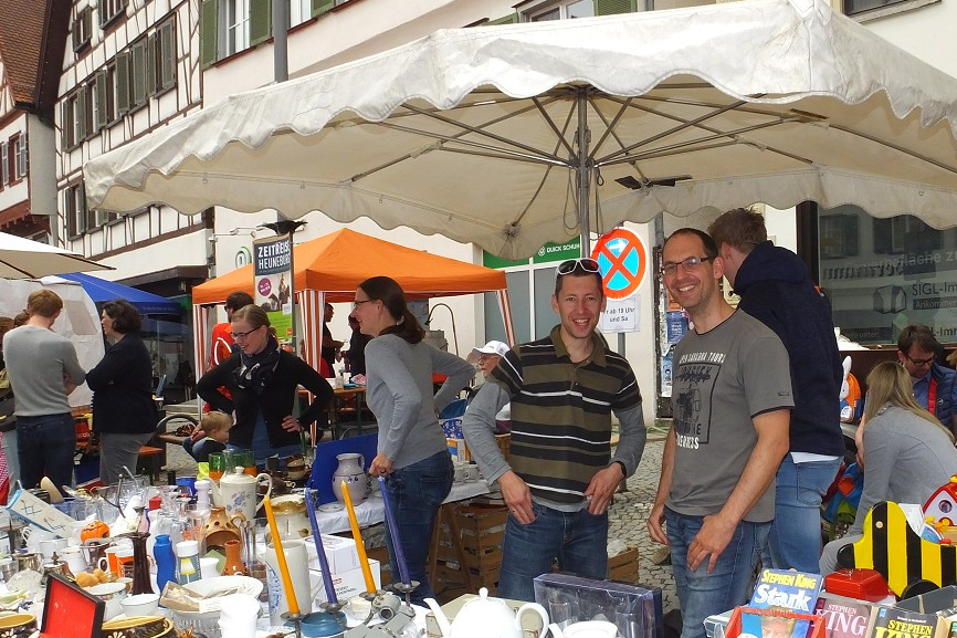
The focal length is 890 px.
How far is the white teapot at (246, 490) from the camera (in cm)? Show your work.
Endpoints: (247, 472), (231, 516)
Real size: about 17.2 cm
Size in the image = sqrt((247 - 231)^2 + (516 - 472)^2) = 47 px
Distance from the camera = focal length * real size / size in the image = 890 * 17.2 / 47 = 325.7 cm
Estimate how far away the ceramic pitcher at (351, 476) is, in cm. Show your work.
Endpoints: (353, 452), (353, 505)
Real size: about 24.0 cm
Size in the image = 505 - 452 = 53 px
Distance from the camera = focal length * real size / size in the image = 890 * 24.0 / 53 = 403.0 cm
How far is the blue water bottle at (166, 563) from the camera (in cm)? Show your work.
Endpoints: (156, 535), (162, 591)
Real size: about 17.6 cm
Size in the image = sqrt((162 - 156)^2 + (591 - 535)^2) = 56 px
Distance from the camera = focal length * real size / size in the image = 890 * 17.6 / 56 = 279.7 cm
